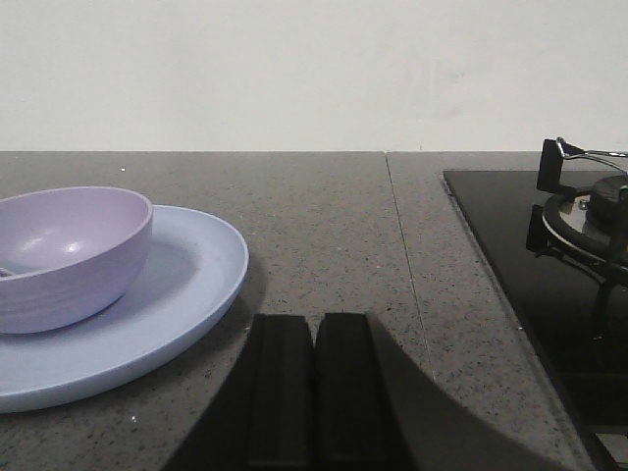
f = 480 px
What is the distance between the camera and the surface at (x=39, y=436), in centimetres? approximately 23.1 cm
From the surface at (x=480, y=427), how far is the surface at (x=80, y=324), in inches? approximately 11.2 in
